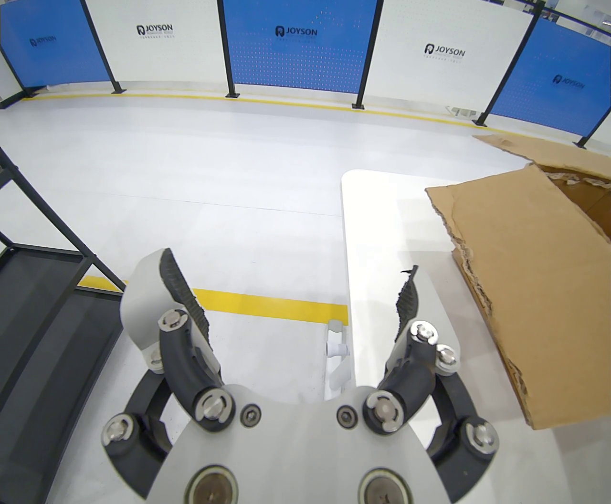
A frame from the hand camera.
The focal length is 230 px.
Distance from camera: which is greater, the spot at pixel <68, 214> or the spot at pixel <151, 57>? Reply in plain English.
Between the spot at pixel <68, 214> and the spot at pixel <151, 57>, the one lying at greater depth is the spot at pixel <151, 57>.
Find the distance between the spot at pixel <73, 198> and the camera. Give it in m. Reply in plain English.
From the viewpoint of this photo, the spot at pixel <73, 198> is 1.35 m away.
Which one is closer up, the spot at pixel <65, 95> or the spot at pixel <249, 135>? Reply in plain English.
The nearer to the camera, of the spot at pixel <65, 95> and the spot at pixel <249, 135>, is the spot at pixel <249, 135>.
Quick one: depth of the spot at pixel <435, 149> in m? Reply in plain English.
The spot at pixel <435, 149> lies at roughly 1.97 m from the camera.
